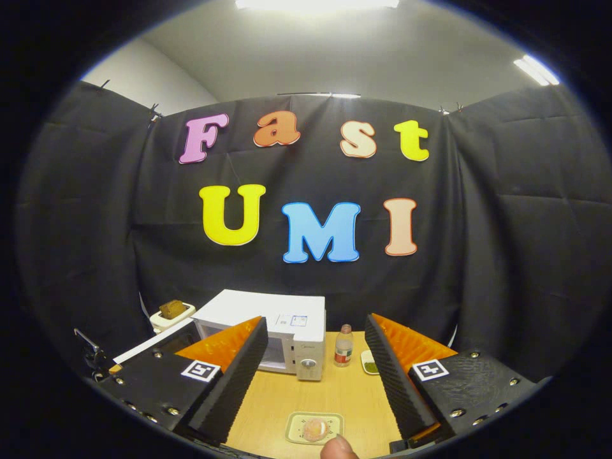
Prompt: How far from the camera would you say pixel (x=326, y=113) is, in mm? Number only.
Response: 860

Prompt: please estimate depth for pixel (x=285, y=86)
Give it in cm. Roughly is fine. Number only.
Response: 198

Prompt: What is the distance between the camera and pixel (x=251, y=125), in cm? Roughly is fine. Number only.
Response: 86

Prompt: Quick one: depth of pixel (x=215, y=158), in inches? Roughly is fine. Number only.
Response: 34

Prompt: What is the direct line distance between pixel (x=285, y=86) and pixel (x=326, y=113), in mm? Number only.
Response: 1846

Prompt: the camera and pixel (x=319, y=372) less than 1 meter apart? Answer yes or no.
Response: Yes

